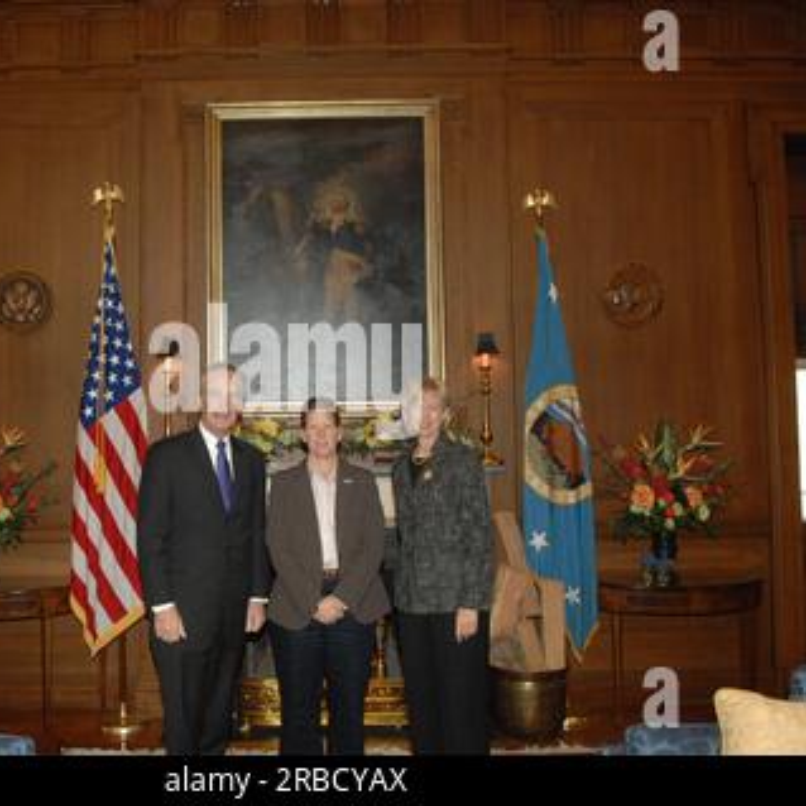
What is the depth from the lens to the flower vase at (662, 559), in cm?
493.4
